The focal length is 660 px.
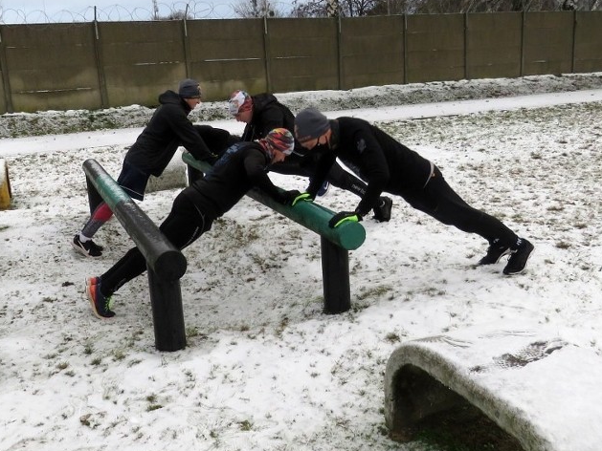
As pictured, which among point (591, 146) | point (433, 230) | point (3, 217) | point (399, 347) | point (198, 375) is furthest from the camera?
point (591, 146)

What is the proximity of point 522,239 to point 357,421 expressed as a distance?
86.2 inches

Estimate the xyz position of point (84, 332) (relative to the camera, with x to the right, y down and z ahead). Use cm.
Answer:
(-136, 67, 426)

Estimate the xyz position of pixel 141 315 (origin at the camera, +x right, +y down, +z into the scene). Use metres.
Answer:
(-1.08, 0.61, 4.54)

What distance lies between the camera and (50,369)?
3.71m

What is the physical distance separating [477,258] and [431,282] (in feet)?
1.95

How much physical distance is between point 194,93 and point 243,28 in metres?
10.7

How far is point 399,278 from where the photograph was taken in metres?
4.75

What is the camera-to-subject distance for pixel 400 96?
16787 mm

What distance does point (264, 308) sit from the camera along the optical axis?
4.58 m

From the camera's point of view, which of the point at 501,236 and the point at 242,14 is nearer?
the point at 501,236

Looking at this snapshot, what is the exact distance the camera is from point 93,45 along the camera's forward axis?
14759 mm

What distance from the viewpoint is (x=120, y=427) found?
120 inches

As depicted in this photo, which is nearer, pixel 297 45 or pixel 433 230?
pixel 433 230

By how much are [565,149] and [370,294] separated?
552 centimetres

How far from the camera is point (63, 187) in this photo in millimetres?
8254

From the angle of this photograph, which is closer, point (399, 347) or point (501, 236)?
point (399, 347)

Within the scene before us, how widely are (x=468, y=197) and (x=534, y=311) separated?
2.91m

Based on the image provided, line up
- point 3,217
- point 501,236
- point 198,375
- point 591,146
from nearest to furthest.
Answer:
point 198,375
point 501,236
point 3,217
point 591,146

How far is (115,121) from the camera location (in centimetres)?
1466

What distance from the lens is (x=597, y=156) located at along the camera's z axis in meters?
8.20

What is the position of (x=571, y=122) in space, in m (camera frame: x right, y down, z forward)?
(4.71, -1.79, 11.12)

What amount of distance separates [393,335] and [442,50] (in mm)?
15087
